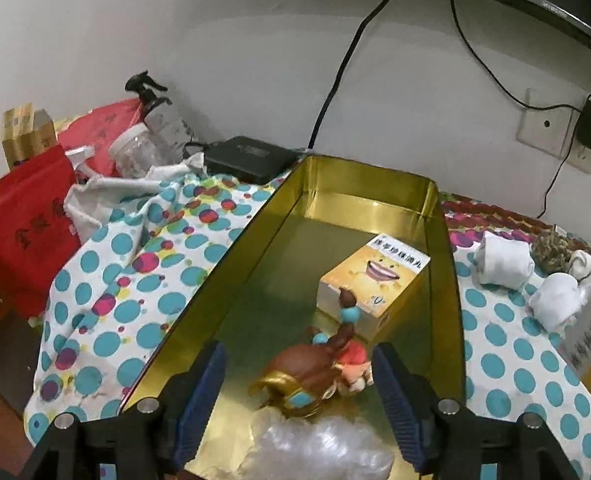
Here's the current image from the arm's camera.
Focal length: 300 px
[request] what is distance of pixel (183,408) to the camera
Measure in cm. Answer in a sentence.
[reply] In camera coordinates, pixel (183,408) has a depth of 7.0 centimetres.
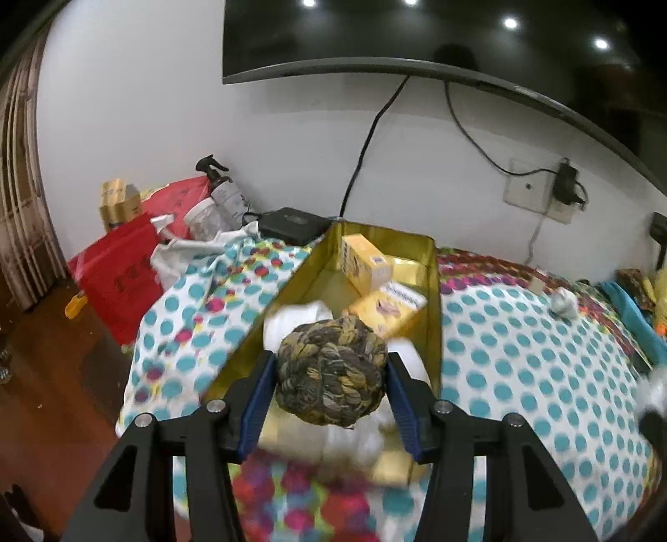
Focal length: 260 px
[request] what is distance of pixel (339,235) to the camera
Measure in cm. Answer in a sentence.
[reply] In camera coordinates, pixel (339,235) has a depth of 39.3 centimetres.
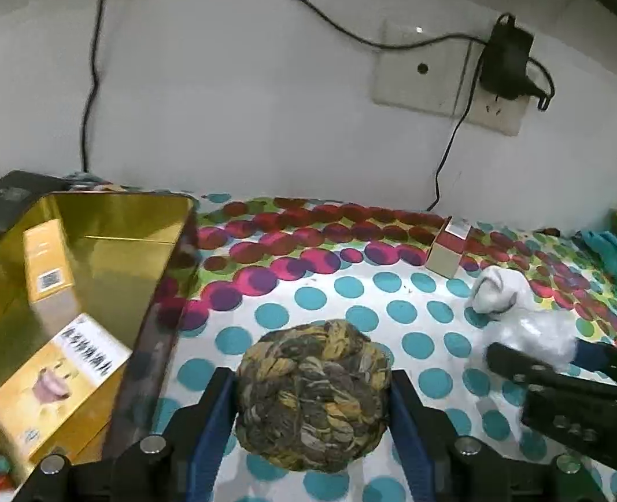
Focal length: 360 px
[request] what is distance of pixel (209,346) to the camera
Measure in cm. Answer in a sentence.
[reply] In camera coordinates, pixel (209,346) has a depth of 22.0 centimetres.
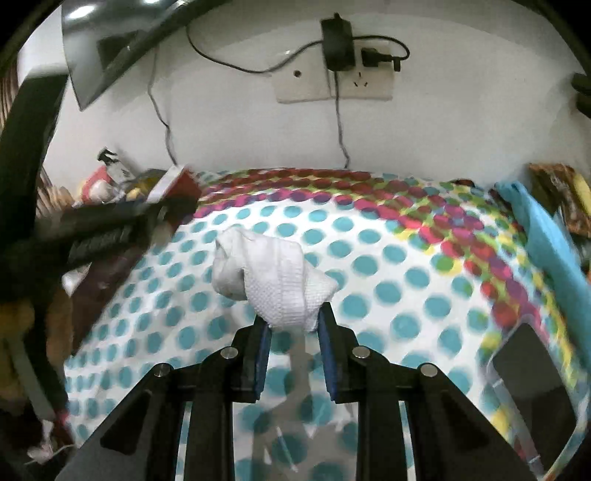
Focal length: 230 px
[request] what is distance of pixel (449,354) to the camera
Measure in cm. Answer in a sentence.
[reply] In camera coordinates, pixel (449,354) has a depth of 12.7 centimetres.
